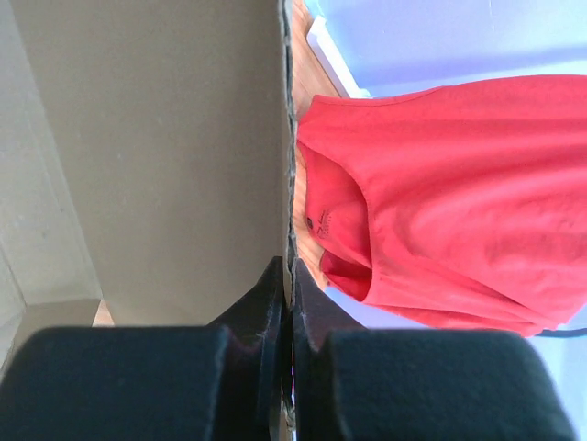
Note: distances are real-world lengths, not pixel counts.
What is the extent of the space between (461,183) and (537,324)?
0.680ft

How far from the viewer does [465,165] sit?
400 mm

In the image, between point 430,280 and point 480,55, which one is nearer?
point 430,280

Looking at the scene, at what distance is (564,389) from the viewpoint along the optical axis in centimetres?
46.6

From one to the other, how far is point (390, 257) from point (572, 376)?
0.28 m

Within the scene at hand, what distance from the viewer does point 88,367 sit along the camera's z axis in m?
0.03

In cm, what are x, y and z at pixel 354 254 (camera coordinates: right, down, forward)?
(9.6, 5.4, 53.9)

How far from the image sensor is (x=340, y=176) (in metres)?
0.53

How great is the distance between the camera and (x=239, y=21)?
4.98 inches

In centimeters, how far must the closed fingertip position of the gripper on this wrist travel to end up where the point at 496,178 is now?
33.6

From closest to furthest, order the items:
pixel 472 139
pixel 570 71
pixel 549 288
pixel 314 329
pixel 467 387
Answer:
pixel 467 387, pixel 314 329, pixel 472 139, pixel 549 288, pixel 570 71

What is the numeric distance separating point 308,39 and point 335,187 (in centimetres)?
22.8

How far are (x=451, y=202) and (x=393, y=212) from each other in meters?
0.07

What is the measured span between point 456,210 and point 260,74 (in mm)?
364

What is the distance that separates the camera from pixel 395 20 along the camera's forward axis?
0.53m

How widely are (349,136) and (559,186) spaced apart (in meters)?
0.23

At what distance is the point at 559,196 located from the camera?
36.7cm

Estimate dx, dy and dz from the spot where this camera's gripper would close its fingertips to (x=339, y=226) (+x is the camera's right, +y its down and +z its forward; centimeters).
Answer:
(8.1, -0.7, 39.6)

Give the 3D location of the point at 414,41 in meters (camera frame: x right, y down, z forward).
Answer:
(0.190, -0.272, 0.547)

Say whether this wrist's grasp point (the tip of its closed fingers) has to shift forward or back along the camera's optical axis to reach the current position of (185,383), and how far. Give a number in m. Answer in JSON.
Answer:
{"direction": "back", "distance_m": 0.118}

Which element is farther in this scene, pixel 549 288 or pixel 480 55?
pixel 480 55

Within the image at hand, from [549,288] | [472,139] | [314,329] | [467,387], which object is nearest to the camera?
[467,387]

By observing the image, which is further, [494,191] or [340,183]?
[340,183]

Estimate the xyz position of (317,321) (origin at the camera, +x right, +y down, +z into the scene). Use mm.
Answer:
(6, 24, 83)

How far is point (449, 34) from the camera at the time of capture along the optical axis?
516mm

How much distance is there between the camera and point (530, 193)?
0.38 m

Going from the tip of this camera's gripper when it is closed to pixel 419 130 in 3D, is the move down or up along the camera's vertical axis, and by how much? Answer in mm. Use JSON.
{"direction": "up", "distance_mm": 122}
